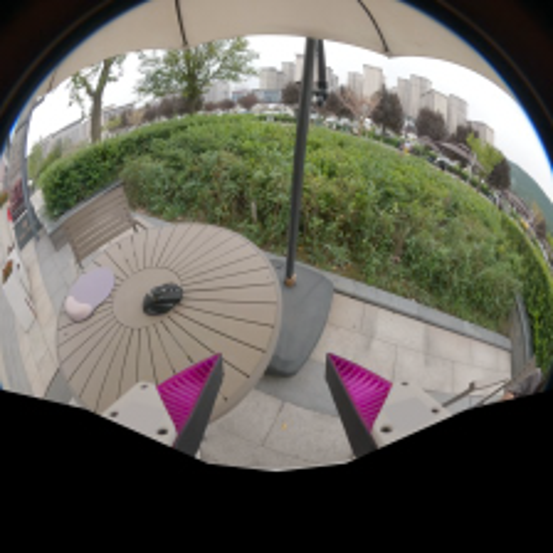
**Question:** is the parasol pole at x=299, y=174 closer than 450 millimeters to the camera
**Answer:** No

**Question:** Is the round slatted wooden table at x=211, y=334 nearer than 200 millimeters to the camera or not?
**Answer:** No

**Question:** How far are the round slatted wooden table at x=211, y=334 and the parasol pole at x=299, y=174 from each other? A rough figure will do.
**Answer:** 797 millimeters

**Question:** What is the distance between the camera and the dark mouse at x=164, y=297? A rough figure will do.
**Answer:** 525 millimeters

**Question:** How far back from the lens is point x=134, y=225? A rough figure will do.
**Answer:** 1161 millimeters

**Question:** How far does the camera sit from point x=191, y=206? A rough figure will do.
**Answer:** 2270 millimeters

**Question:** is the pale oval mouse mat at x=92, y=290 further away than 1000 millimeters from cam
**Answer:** No

